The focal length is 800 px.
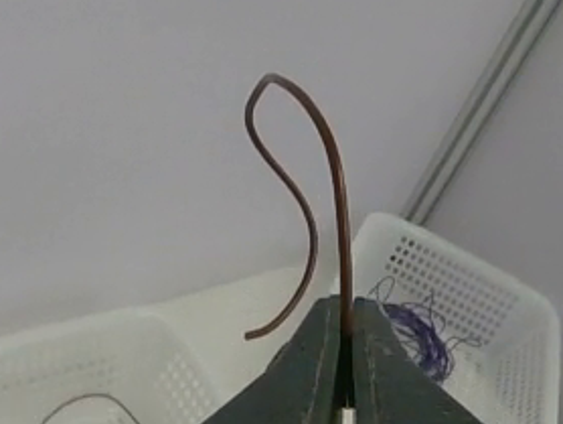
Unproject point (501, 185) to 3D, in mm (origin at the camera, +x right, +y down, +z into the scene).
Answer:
(276, -33, 979)

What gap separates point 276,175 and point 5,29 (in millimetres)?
353

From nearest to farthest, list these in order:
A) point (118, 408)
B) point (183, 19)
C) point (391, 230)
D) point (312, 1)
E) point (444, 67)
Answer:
1. point (183, 19)
2. point (312, 1)
3. point (118, 408)
4. point (444, 67)
5. point (391, 230)

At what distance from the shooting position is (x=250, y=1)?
2.090 ft

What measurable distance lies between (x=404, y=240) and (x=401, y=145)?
0.119 metres

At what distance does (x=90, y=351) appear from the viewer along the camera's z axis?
2.328ft

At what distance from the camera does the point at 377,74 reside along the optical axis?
2.651 ft

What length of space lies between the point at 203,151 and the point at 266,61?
0.102m

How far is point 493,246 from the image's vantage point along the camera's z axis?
100.3 cm

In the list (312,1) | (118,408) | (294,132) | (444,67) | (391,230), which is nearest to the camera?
(312,1)

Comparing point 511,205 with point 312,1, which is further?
point 511,205

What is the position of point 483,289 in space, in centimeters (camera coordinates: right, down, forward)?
(25.0, 9.5, 96.4)

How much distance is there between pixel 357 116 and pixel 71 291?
13.29 inches

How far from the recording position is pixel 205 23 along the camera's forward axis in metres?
0.628

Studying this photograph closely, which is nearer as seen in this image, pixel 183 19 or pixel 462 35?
pixel 183 19

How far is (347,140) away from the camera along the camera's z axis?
0.867 m

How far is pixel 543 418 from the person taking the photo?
0.804 m

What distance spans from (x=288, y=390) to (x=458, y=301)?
912mm

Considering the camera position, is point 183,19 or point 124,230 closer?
point 183,19

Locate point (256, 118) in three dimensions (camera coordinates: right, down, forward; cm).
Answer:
(-2.2, -8.7, 74.8)

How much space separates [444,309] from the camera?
0.988 meters

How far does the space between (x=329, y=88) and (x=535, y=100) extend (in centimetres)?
29.0

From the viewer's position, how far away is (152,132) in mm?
683
